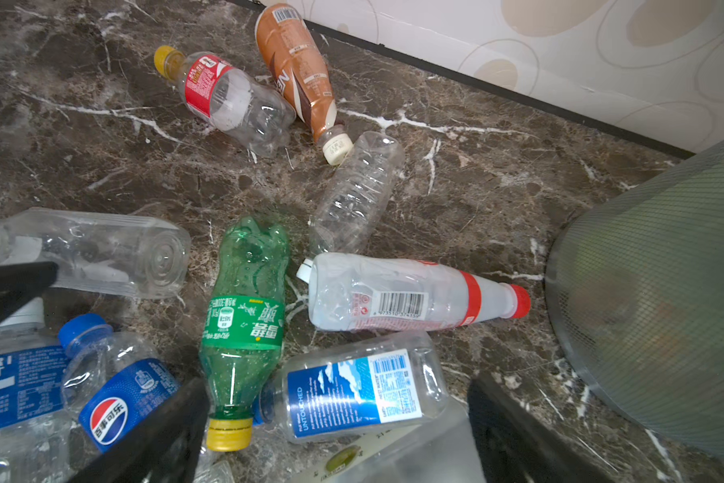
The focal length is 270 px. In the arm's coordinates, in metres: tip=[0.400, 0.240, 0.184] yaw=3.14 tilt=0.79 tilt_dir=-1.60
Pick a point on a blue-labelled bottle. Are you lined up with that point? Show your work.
Blue-labelled bottle: at (353, 393)
Where the gripper would land if lowered vertically: (330, 363)
Offset right in the picture: about 0.016 m
Offset up in the picture: about -0.017 m
Picture right, in the arm's axes = (cos(yaw), sin(yaw)) = (cos(3.14), sin(3.14)) = (-1.000, 0.002)
Picture up, in the arm's axes = (-sin(yaw), cos(yaw)) = (-0.002, -1.000)
Move = offset right * picture right + offset up * picture up = 0.016 * (-1.000, 0.002) + (-0.017) * (-0.002, -1.000) = (-0.016, 0.017) m
Target = tip + move = (0.400, 0.240) + (-0.016, 0.017) = (0.384, 0.257) m
Length of the move = sqrt((-0.016)^2 + 0.017^2) = 0.023 m
Lined up (within 0.02 m)? 0.023 >= 0.02, so no
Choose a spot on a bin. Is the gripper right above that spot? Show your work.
Bin: at (641, 292)
Where the gripper would land if lowered vertically: (330, 363)
Offset right in the picture: about 0.233 m
Offset up in the picture: about 0.045 m
Picture right, in the arm's axes = (cos(yaw), sin(yaw)) = (cos(3.14), sin(3.14)) = (-1.000, 0.002)
Picture up, in the arm's axes = (-sin(yaw), cos(yaw)) = (-0.002, -1.000)
Move = offset right * picture right + offset up * picture up = 0.233 * (-1.000, 0.002) + 0.045 * (-0.002, -1.000) = (-0.233, -0.045) m
Target = tip + move = (0.400, 0.240) + (-0.233, -0.045) = (0.167, 0.195) m
Length of the move = sqrt((-0.233)^2 + (-0.045)^2) = 0.237 m
Lined up (within 0.02 m)? 0.237 >= 0.02, so no
